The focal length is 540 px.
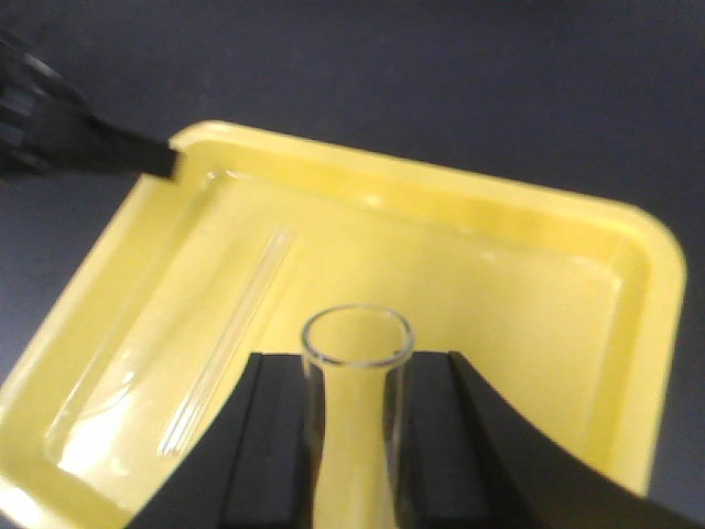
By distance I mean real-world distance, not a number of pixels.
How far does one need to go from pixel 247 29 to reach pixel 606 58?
0.29 metres

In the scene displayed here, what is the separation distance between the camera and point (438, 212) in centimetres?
32.3

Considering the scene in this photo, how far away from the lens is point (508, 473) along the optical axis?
70mm

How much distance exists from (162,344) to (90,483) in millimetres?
85

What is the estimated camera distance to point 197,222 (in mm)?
385

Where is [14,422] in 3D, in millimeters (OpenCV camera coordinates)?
(-196, 102, 318)

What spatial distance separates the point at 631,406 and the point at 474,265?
0.361 ft

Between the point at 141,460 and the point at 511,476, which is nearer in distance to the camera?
the point at 511,476

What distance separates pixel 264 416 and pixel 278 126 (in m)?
0.34

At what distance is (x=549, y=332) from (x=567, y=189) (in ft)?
0.30

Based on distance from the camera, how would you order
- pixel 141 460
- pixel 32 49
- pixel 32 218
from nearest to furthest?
1. pixel 141 460
2. pixel 32 218
3. pixel 32 49

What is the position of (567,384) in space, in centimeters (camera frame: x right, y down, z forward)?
(10.6, 6.8, 27.1)

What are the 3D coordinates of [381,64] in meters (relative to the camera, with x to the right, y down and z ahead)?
(0.022, -0.138, 0.411)

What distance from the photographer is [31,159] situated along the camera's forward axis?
258mm

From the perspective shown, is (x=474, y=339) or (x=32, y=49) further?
(x=32, y=49)

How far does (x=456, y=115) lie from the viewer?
37.0 cm

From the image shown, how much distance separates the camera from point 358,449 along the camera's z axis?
0.10 meters

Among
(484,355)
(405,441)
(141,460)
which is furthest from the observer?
(141,460)

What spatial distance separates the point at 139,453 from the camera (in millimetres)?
315

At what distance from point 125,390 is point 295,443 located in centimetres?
29.4

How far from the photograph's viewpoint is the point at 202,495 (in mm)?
72

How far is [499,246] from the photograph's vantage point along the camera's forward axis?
313mm

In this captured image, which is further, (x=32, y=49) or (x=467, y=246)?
(x=32, y=49)
